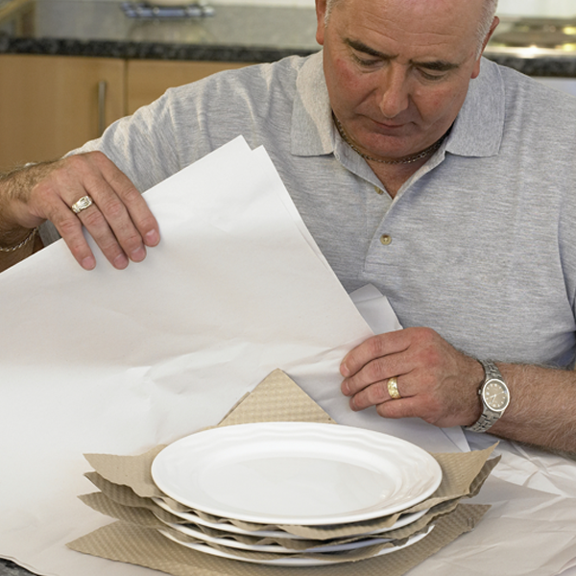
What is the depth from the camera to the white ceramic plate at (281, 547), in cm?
138.3
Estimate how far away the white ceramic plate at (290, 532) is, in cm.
138.4
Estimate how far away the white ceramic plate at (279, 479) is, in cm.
149.2
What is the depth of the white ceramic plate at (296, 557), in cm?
139.1
